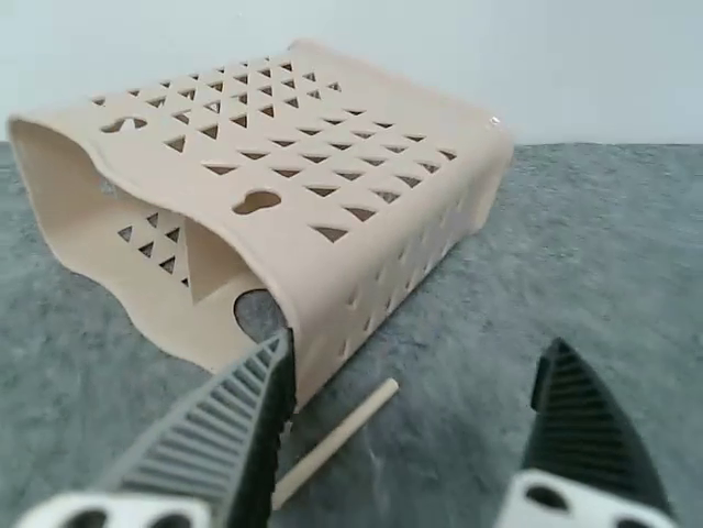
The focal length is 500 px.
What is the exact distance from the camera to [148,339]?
199 mm

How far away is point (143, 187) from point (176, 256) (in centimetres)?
8.3

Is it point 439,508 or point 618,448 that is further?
point 439,508

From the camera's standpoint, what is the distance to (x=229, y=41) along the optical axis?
11.53 inches

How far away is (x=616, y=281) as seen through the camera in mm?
245

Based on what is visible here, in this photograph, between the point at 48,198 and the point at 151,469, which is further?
the point at 48,198

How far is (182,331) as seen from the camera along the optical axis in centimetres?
20.3

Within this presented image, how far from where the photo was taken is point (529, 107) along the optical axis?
0.350m

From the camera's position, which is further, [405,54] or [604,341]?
[405,54]

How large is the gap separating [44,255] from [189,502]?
0.183m

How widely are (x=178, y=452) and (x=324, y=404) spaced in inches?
3.86

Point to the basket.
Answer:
(308,210)

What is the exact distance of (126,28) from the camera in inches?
10.94

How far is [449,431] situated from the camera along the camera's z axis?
7.01 inches

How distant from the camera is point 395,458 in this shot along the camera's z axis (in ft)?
0.552

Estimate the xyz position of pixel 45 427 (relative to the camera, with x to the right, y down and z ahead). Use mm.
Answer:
(-100, 56, 170)

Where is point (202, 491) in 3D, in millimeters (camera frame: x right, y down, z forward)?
(-22, 36, 79)

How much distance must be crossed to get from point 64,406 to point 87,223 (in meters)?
0.088
